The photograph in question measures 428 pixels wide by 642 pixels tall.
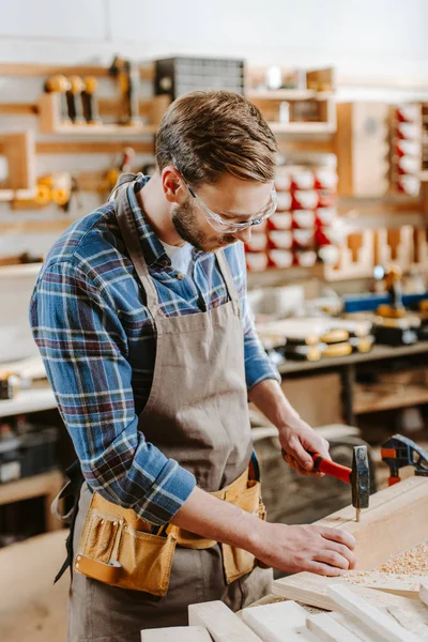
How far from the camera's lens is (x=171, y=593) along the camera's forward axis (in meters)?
1.66

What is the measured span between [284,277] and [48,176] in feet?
5.35

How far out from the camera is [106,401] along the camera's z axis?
4.85ft

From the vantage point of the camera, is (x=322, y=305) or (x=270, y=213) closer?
(x=270, y=213)

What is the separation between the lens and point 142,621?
1.67m

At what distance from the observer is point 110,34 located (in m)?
4.46

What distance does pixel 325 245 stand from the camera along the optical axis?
504 centimetres

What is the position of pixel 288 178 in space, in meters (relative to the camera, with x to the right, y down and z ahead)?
(0.44, -0.85, 4.86)

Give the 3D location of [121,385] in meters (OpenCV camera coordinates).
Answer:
(-0.17, 0.12, 1.49)

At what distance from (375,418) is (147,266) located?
4.07m

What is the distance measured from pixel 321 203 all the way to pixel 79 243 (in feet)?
11.8

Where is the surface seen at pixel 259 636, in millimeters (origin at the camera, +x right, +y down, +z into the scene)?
(67, 466, 1210)

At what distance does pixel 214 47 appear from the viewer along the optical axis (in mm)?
4781

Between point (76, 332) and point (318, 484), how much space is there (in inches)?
54.6

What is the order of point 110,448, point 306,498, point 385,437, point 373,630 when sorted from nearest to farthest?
1. point 373,630
2. point 110,448
3. point 306,498
4. point 385,437

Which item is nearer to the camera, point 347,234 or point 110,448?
point 110,448

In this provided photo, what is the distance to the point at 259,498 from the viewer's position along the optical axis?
6.21 ft

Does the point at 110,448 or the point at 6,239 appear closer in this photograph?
the point at 110,448

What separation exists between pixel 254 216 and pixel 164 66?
2.99 meters

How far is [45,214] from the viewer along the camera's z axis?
14.2ft

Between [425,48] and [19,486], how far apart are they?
3899 mm

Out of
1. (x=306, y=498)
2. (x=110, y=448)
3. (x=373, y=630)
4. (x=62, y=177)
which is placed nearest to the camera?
(x=373, y=630)

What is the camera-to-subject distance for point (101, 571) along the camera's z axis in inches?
64.4
